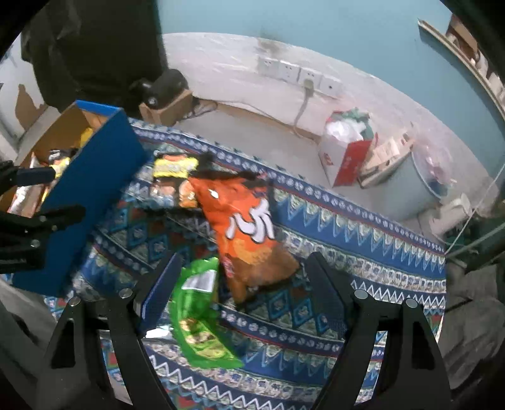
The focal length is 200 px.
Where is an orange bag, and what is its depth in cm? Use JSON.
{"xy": [235, 208], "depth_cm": 19.0}
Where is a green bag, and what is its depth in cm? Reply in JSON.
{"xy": [193, 318], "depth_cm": 16.7}
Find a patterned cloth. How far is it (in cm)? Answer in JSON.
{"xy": [284, 342], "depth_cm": 20.4}
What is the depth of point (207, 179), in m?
0.205
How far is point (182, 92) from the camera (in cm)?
83.6
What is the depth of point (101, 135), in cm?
19.3
